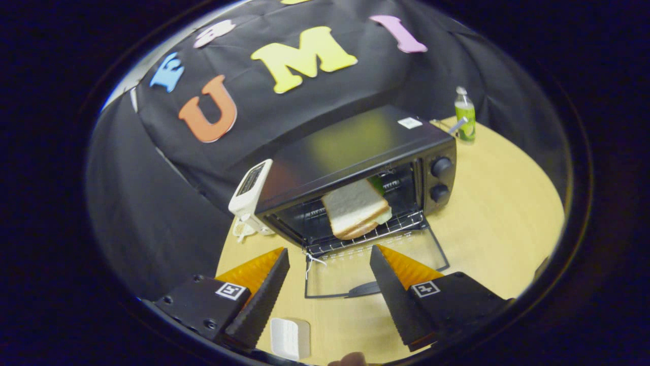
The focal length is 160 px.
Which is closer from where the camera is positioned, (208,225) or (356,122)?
(356,122)

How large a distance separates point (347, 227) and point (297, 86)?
559mm

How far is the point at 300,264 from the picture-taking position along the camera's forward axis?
0.33 metres

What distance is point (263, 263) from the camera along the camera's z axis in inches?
4.32

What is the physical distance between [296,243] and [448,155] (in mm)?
318

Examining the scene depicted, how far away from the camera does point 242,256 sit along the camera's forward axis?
1.296 ft

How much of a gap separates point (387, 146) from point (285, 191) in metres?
0.16

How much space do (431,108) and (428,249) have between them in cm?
66.1

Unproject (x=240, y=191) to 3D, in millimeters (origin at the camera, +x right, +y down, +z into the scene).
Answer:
(-226, 19, 373)

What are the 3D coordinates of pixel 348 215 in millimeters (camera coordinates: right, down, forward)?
(30, 56, 260)

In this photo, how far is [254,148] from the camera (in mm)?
579

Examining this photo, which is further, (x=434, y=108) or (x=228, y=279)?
(x=434, y=108)

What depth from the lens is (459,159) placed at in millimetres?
348

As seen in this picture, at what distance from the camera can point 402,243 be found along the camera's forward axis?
27.5 centimetres

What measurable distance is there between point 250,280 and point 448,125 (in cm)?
76.1

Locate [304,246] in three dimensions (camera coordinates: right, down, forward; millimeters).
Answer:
(-52, 144, 311)

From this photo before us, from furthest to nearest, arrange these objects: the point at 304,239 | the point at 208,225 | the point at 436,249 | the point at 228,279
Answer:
the point at 208,225, the point at 304,239, the point at 436,249, the point at 228,279

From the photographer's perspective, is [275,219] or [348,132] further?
[348,132]

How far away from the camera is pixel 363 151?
0.22 metres

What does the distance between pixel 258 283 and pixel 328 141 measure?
28.0 centimetres

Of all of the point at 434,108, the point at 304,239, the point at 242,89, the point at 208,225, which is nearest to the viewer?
the point at 304,239

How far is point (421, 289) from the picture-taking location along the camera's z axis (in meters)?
0.06

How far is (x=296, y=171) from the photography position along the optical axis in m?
0.26
